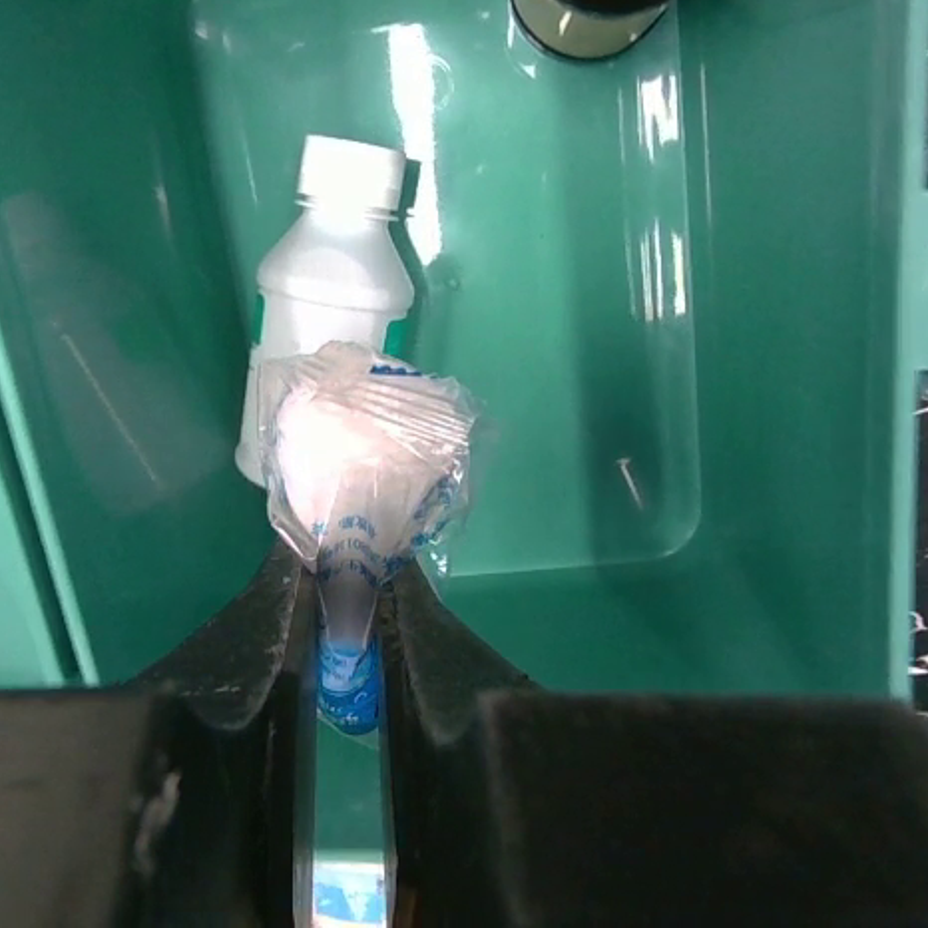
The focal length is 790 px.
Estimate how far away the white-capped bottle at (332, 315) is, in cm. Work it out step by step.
True span ≈ 4.1 cm
Edges: (257, 306), (403, 324)
Span in pixels = √((403 - 257)² + (324 - 306)²) = 147 px
Depth = focal length × true span / span in pixels = 790 × 4.1 / 147 = 22.0 cm
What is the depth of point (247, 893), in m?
0.067
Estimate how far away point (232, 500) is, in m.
0.239
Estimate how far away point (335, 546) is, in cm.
11.9
